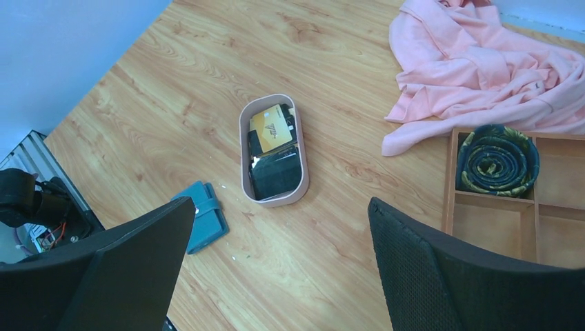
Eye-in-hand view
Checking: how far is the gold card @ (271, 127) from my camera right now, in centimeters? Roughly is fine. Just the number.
51
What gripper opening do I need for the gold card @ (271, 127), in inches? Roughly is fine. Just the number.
2
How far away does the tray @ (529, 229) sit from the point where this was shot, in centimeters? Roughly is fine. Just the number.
34
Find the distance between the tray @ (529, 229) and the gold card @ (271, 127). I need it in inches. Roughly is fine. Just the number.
15
